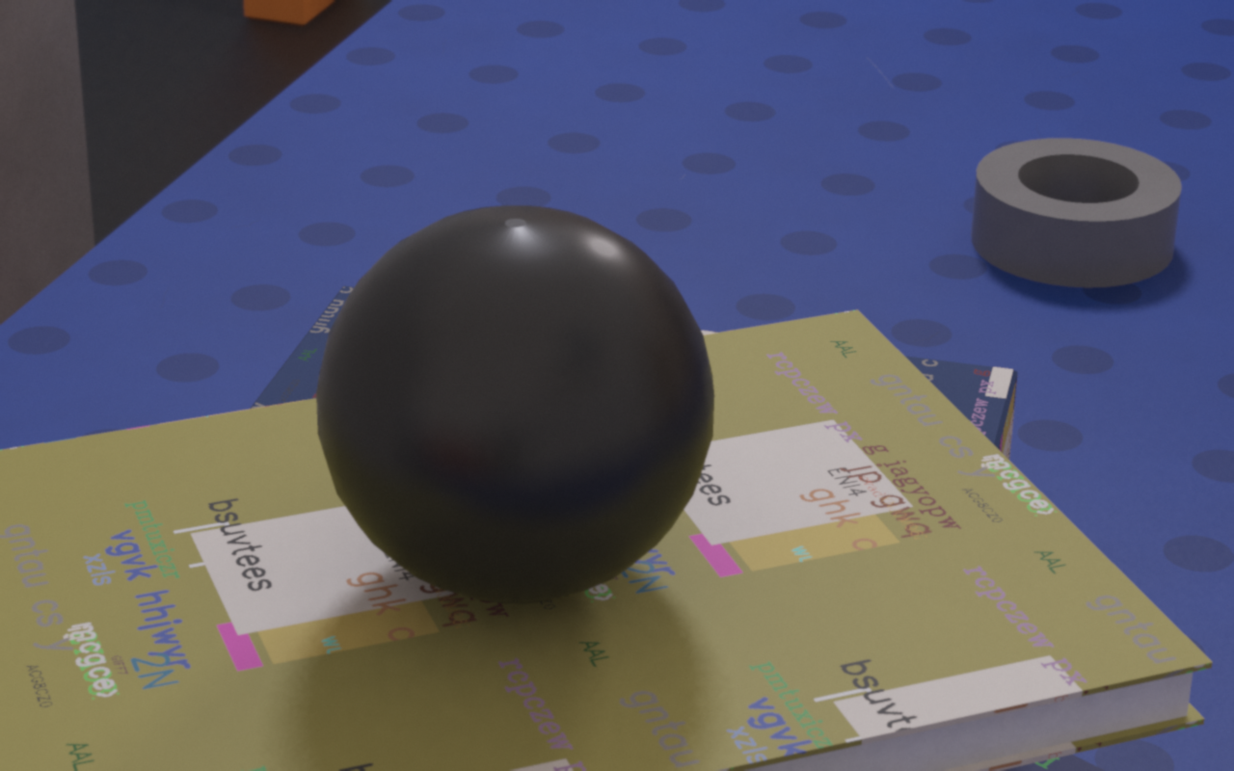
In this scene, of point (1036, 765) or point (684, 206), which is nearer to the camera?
point (1036, 765)

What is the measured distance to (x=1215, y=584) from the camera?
592 mm

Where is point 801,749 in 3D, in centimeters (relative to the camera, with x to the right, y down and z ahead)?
(2.5, 4.9, 37.0)

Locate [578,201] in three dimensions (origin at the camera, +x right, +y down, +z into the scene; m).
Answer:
(-0.010, -0.051, 0.761)

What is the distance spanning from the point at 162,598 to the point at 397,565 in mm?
35

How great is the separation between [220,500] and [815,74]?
1.485ft

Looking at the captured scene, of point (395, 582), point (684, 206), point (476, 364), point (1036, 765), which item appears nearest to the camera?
point (476, 364)

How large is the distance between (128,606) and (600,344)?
0.083 m

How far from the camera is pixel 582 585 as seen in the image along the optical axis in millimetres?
386

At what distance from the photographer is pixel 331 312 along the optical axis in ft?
1.658

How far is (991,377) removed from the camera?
1.598 feet

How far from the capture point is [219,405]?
655 millimetres

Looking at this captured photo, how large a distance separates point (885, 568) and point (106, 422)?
28.6cm

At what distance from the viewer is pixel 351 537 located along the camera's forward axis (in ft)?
1.364

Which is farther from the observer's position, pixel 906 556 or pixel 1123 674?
pixel 906 556

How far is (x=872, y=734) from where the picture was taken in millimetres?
373

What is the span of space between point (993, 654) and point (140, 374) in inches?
12.90

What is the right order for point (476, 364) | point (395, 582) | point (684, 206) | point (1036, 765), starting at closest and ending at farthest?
point (476, 364)
point (395, 582)
point (1036, 765)
point (684, 206)

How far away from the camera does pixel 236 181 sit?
30.28 inches

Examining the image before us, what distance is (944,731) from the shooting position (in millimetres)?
379

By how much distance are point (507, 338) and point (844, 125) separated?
45.6 centimetres

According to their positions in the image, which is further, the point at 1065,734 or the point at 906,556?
the point at 906,556

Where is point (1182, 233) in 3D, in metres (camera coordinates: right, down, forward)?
(0.153, -0.041, 0.748)
